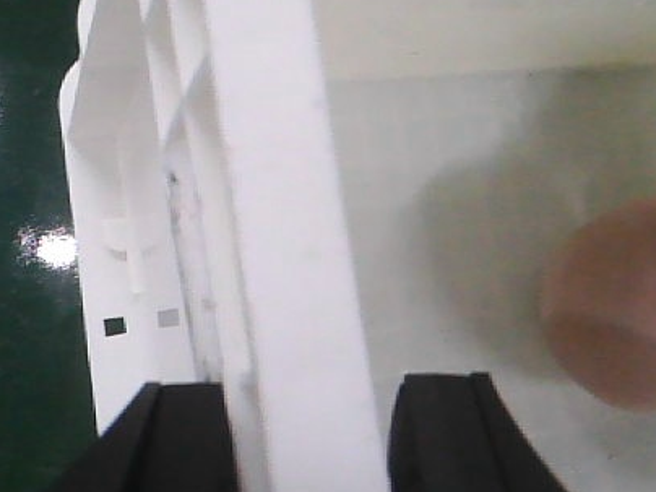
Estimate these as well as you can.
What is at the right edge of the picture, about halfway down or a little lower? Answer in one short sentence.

It is a rounded, brownish-pink object, partly cut off by the edge of the picture.

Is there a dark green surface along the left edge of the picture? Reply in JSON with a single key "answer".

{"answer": "yes"}

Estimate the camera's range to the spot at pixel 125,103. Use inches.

10.3 inches

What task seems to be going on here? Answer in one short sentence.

The gripper seems to be lined up with the rim of a white plastic container, perhaps to grasp it.

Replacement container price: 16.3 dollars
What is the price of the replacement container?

16.3 dollars

